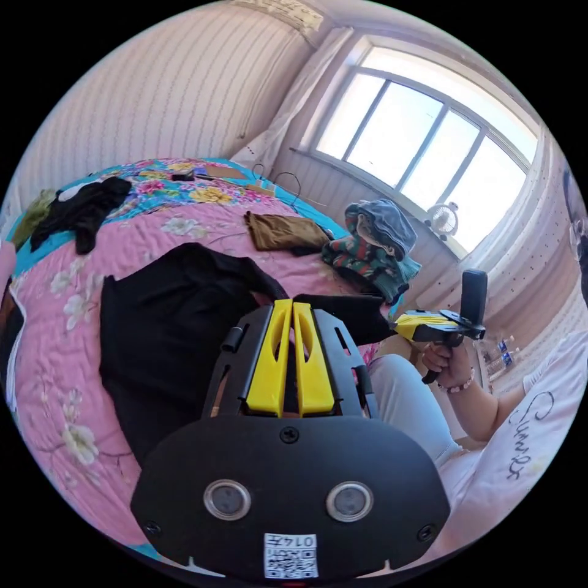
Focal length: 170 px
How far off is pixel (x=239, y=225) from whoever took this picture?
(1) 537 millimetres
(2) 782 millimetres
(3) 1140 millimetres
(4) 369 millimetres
1
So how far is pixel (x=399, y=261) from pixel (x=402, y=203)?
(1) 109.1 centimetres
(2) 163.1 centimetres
1
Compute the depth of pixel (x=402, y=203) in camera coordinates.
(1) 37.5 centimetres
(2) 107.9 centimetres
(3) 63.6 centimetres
2
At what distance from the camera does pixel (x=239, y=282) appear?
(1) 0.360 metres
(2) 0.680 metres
1
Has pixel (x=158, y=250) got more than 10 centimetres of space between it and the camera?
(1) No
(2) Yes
2
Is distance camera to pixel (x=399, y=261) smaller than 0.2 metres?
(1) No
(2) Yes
1
